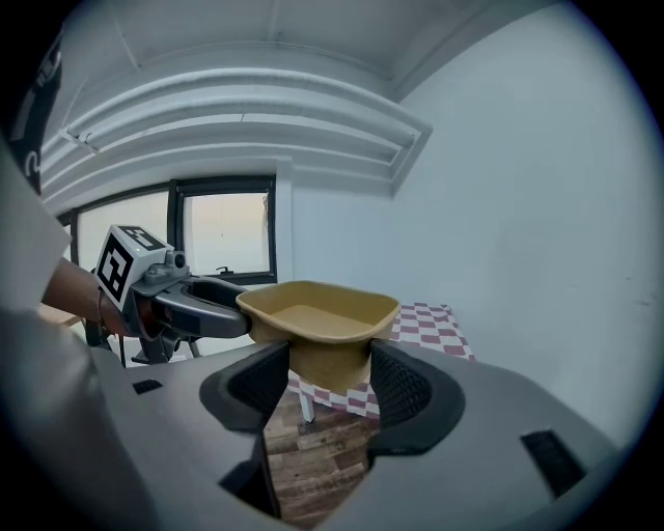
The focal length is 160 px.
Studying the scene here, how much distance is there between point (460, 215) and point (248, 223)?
1.571m

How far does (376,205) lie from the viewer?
133.6cm

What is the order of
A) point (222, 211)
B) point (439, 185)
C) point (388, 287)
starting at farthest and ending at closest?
point (388, 287), point (222, 211), point (439, 185)

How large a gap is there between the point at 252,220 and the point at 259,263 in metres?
0.382

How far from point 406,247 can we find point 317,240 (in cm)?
76.0

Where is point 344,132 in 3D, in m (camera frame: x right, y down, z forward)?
(0.106, -1.027, 1.019)

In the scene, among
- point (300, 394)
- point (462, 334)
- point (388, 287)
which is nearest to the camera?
point (462, 334)

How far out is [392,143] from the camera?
1.145m

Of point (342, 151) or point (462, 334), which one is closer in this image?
point (462, 334)

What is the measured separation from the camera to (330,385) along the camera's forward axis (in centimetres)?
9.6

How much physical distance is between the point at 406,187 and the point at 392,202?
0.210 meters

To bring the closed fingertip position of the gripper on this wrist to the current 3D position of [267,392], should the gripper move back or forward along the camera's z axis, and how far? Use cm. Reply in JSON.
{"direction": "back", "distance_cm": 3.9}

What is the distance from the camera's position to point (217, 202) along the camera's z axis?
3.624ft

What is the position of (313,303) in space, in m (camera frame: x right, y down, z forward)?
(-0.020, 0.046, 0.176)

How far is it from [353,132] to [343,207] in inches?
24.65

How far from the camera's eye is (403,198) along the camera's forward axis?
1.263m

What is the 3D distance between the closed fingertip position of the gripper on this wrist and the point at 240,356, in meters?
0.057

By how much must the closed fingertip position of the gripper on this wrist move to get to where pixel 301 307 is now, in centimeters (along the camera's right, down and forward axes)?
(-2.8, -0.2, 6.8)

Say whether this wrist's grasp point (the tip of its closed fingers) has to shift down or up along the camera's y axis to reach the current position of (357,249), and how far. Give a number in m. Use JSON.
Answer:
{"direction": "up", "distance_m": 0.167}

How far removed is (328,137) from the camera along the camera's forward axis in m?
1.064

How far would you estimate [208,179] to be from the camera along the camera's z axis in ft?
3.365

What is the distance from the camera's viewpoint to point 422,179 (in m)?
1.035

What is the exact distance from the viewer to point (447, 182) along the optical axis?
2.765ft

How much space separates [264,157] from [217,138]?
1.321 ft

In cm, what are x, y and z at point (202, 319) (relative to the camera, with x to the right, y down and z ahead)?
(-11.6, 5.1, 11.3)

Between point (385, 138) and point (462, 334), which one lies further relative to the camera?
point (385, 138)

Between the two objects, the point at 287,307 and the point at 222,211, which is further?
the point at 222,211
